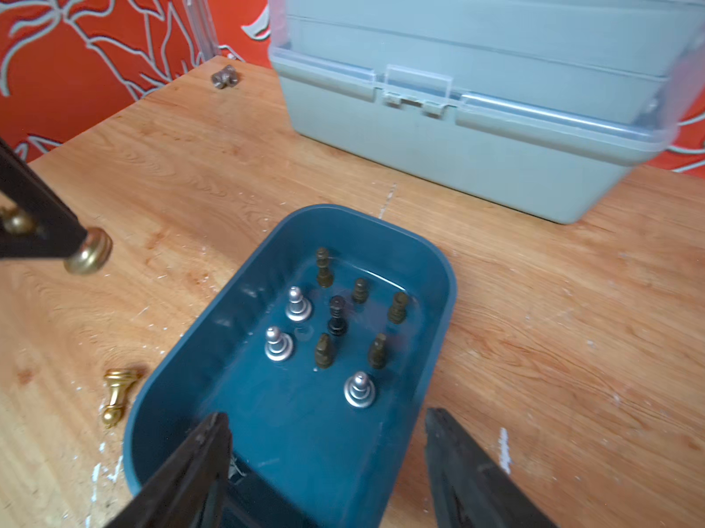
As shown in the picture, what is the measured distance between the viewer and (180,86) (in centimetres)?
58.0

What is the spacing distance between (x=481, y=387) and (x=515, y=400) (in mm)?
26

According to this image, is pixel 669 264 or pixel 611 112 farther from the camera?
pixel 669 264

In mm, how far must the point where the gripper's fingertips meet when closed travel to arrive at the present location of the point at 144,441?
163

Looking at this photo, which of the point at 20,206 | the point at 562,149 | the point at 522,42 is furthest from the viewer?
the point at 562,149

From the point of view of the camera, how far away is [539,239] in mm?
353

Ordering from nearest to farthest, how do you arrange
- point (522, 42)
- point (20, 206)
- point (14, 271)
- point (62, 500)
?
1. point (20, 206)
2. point (62, 500)
3. point (522, 42)
4. point (14, 271)

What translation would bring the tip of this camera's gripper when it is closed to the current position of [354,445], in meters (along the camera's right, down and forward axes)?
(0.008, 0.081, 0.136)

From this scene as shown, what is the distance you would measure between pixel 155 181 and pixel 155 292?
0.633 feet

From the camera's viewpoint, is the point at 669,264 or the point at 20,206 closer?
the point at 20,206

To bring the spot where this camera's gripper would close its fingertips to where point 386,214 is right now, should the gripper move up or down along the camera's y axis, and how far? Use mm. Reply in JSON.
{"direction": "up", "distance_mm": 107}

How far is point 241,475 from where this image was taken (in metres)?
0.217

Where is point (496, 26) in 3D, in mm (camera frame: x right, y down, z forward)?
(127, -197, 271)

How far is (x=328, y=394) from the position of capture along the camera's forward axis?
0.252 m

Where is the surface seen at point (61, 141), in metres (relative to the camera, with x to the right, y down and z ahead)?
(-0.572, -0.224, 0.524)

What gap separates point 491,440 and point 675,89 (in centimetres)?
29.7

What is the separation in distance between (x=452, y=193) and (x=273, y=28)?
0.994ft

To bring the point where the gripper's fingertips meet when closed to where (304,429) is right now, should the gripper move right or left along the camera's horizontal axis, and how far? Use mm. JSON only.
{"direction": "left", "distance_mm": 31}

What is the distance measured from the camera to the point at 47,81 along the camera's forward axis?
0.476m

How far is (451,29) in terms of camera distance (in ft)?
0.938

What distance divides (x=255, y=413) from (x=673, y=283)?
1.367ft

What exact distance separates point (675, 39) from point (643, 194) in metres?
0.213

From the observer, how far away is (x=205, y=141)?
1.541 feet

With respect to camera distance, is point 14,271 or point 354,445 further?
point 14,271

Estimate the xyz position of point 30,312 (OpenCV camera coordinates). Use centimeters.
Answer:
(-34.8, 4.9, 28.9)

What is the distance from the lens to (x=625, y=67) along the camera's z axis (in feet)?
0.839

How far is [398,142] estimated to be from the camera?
1.239ft
